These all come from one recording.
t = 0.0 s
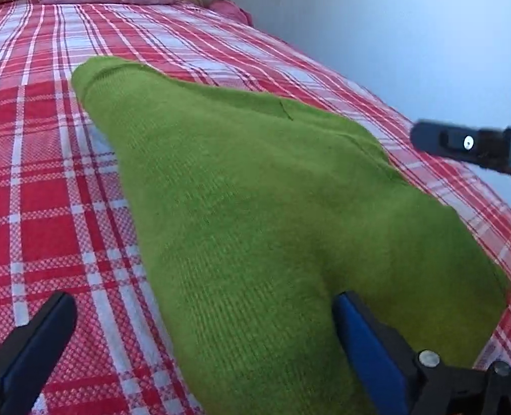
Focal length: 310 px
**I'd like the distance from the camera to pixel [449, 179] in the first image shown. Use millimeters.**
Pixel [449, 179] in the first image shown appears at a camera distance of 386 millimetres.

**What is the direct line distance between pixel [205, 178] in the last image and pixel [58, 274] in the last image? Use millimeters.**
Between pixel [205, 178] in the last image and pixel [58, 274] in the last image, the distance is 91 millimetres.

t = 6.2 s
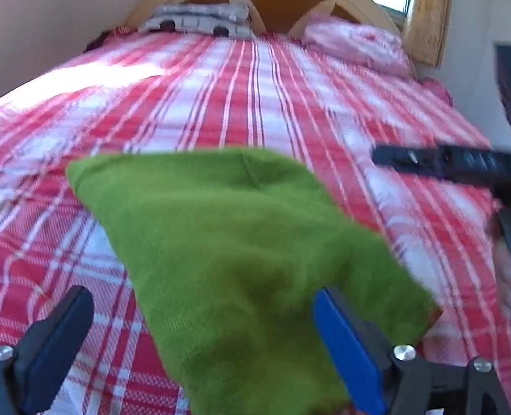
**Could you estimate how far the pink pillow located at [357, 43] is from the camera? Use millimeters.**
In this image, the depth of the pink pillow located at [357, 43] is roughly 1369 millimetres.

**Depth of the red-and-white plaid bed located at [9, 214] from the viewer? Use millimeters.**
The distance from the camera to the red-and-white plaid bed located at [9, 214] is 250 millimetres.

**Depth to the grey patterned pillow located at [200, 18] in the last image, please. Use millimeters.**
The grey patterned pillow located at [200, 18] in the last image is at a depth of 1369 millimetres.

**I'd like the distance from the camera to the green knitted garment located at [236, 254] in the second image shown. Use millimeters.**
The green knitted garment located at [236, 254] in the second image shown sits 193 millimetres from the camera.

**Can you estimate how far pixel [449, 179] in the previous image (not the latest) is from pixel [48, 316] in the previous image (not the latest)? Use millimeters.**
The distance from pixel [48, 316] in the previous image (not the latest) to pixel [449, 179] in the previous image (not the latest) is 474 millimetres.

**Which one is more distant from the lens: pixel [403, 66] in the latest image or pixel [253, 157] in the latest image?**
Seen from the camera, of pixel [403, 66] in the latest image and pixel [253, 157] in the latest image the further one is pixel [403, 66] in the latest image.

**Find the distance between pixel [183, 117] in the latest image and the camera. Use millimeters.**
The camera sees pixel [183, 117] in the latest image at a depth of 484 millimetres.

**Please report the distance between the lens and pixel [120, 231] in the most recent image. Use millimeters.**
The camera is separated from pixel [120, 231] in the most recent image by 203 millimetres.

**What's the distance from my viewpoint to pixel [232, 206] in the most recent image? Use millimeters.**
From where the picture was taken, pixel [232, 206] in the most recent image is about 234 millimetres away.

